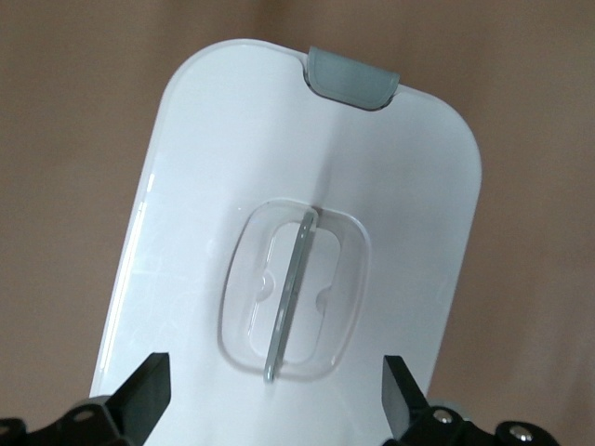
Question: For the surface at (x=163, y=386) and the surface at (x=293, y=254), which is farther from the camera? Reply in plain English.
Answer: That would be the surface at (x=293, y=254).

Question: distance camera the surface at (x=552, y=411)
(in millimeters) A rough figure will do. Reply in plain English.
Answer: I'd say 463 millimetres.

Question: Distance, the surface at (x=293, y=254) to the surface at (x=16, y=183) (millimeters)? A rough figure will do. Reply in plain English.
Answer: It's about 314 millimetres.

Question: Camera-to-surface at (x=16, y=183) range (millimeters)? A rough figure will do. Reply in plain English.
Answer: Somewhere near 367 millimetres.

